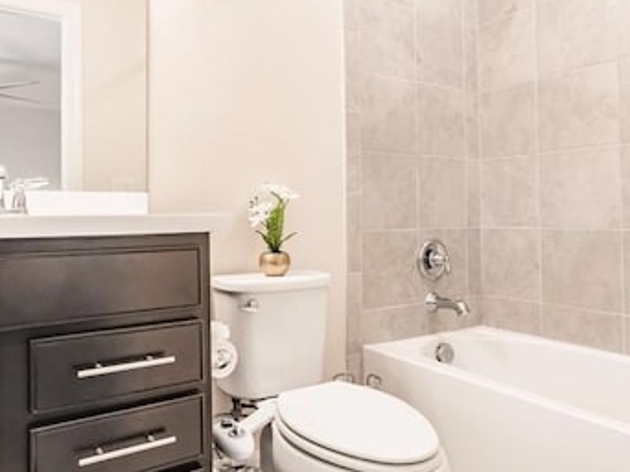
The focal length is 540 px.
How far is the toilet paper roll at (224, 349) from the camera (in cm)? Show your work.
Opposite edges: (221, 321), (222, 379)
True size: about 16.4 cm
Size in the image = sqrt((222 - 221)^2 + (379 - 321)^2) = 58 px
Depth = focal length * true size / size in the image = 540 * 16.4 / 58 = 152.7 cm
